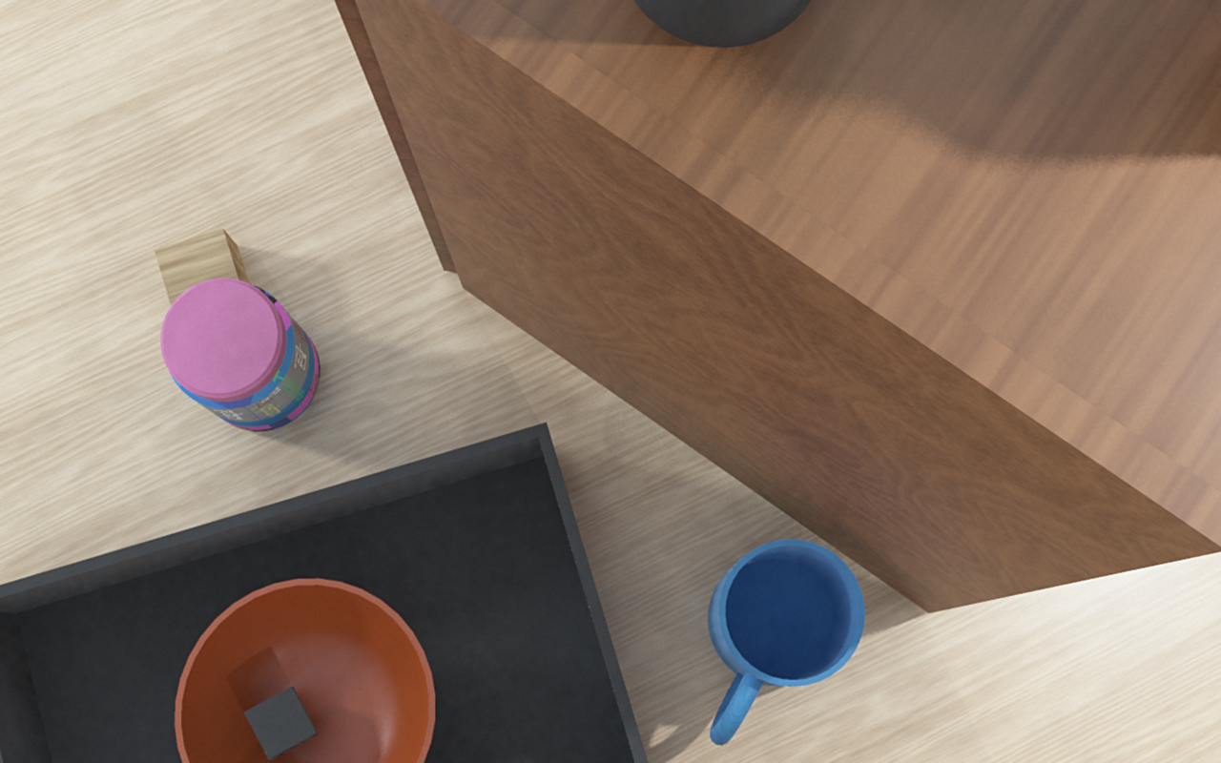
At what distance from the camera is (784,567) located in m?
0.914

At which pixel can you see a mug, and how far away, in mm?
[781, 623], 909 mm

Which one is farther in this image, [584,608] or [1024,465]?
[584,608]

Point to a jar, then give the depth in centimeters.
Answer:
(239, 354), 83.2 centimeters

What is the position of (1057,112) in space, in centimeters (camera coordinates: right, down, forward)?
(12.7, -7.7, 49.4)

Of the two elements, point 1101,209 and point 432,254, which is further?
point 432,254

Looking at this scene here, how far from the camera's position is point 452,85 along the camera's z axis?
0.561 metres

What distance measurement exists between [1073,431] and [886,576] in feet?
1.394

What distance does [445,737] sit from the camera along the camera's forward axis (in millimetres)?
900

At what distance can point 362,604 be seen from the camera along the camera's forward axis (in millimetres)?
850

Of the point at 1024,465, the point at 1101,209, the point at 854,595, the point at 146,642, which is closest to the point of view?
the point at 1101,209

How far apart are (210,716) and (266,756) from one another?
0.036 meters

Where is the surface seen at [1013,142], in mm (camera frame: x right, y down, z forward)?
(114, -68, 492)

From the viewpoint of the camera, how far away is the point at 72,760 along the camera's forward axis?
89.8 centimetres

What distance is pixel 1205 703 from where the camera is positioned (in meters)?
0.906

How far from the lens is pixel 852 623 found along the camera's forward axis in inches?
33.00

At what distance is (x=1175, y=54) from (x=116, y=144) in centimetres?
63.3

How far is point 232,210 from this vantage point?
3.120ft

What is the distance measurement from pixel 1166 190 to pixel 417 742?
1.603 ft
